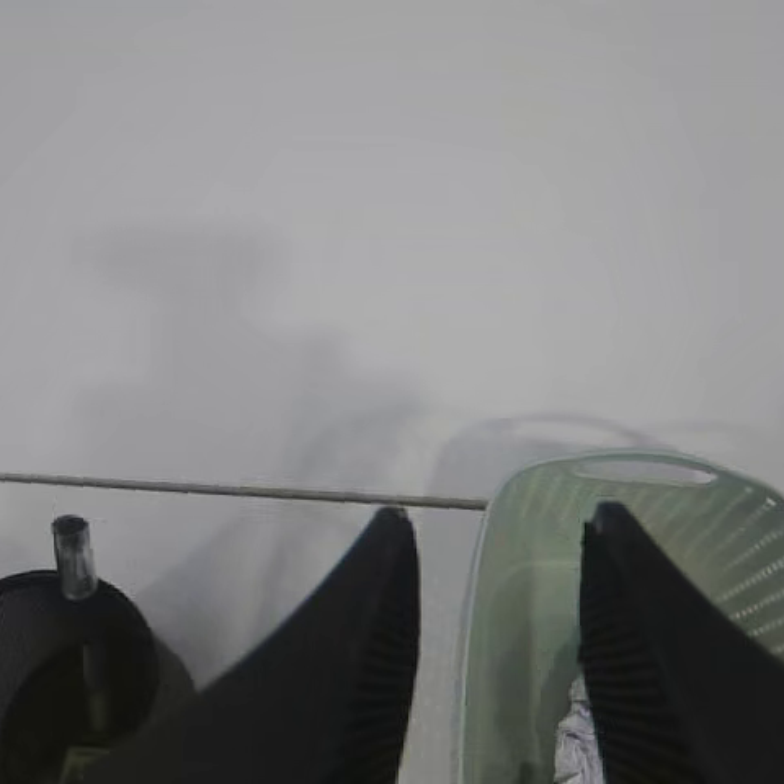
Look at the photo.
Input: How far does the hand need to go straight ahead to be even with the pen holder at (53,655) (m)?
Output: 0.169 metres.
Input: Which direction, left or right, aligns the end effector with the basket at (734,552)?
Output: Right.
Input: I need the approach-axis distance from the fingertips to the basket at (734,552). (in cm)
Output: 20.5 centimetres.
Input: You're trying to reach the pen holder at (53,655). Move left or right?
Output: Left.
